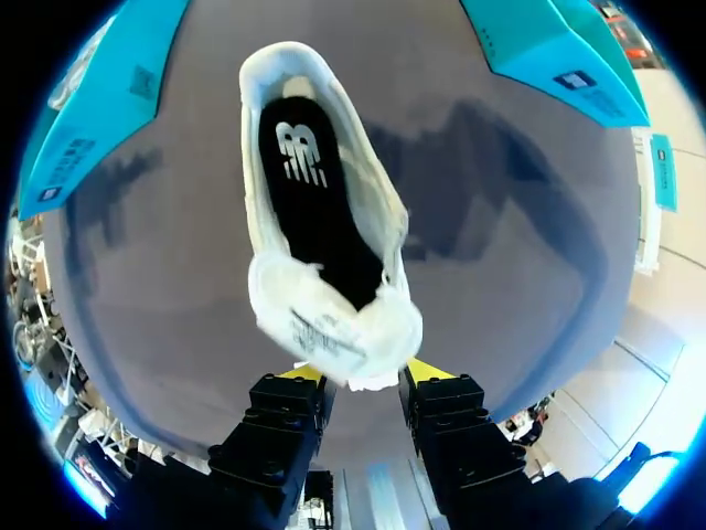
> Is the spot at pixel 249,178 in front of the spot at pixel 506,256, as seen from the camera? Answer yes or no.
yes
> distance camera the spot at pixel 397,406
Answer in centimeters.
around 29.9 cm
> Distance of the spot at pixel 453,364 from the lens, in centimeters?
around 28.9 cm
